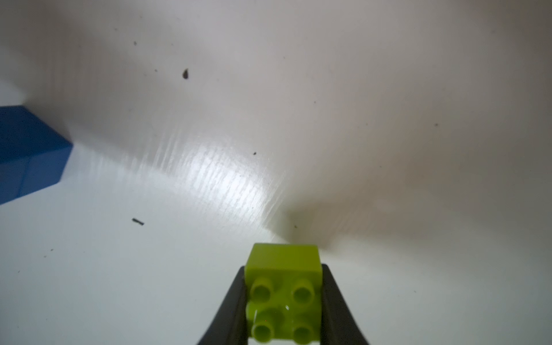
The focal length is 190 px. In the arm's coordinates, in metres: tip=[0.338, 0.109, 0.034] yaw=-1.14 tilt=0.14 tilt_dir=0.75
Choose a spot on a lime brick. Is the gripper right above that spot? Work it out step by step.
Lime brick: pixel (282, 267)
Spot straight below the gripper: (279, 280)
Error right in the image: about 0.002 m
Error up in the image: about 0.019 m
Image right, in the arm's axes = (cos(yaw), sin(yaw)) = (cos(-1.14), sin(-1.14)) = (0.418, -0.909)
Image up, in the arm's axes = (-sin(yaw), cos(yaw)) = (0.909, 0.418)
Move = error right * image right + error up * image up = 0.002 * (0.418, -0.909) + 0.019 * (0.909, 0.418) = (0.018, 0.006) m
New position = tip + move = (0.338, 0.109) + (0.018, 0.006) = (0.356, 0.115) m
Length of the move = sqrt(0.018^2 + 0.006^2) = 0.019 m
Lined up (within 0.02 m)? 0.019 < 0.02, so yes
